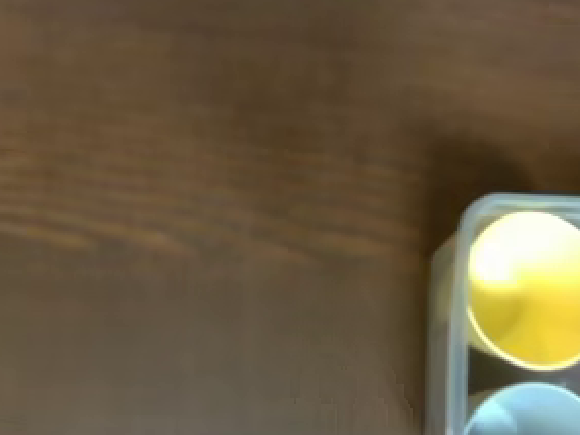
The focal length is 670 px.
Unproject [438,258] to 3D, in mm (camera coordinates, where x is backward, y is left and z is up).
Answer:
(-402, -90, -25)

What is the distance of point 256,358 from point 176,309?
0.182 ft

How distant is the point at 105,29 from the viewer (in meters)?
0.426

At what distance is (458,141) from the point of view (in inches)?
16.99

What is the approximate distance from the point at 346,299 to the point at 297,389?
0.062 m

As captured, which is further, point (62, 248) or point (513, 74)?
point (513, 74)

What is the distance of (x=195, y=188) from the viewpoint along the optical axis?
0.410 metres

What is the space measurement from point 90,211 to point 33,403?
0.116m

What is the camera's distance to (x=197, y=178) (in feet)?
1.350

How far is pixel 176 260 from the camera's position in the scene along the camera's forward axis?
0.400 meters

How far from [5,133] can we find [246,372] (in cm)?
20.4

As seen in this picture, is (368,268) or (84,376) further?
(368,268)

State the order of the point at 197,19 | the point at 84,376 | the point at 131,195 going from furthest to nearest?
the point at 197,19 > the point at 131,195 > the point at 84,376

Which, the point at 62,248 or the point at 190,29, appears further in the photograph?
the point at 190,29

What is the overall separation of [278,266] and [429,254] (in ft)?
0.312

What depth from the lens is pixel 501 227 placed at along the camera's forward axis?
1.101 feet

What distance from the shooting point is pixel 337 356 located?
0.397 m

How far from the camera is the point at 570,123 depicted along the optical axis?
1.450 ft

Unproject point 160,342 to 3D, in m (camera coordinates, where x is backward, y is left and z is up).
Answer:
(-0.389, 0.076, -0.074)

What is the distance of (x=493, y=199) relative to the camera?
0.325 meters

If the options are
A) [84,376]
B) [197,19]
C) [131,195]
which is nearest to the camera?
[84,376]

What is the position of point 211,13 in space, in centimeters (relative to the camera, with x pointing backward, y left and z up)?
(-43.5, 5.0, 12.9)

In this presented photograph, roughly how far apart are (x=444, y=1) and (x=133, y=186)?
23.8 centimetres
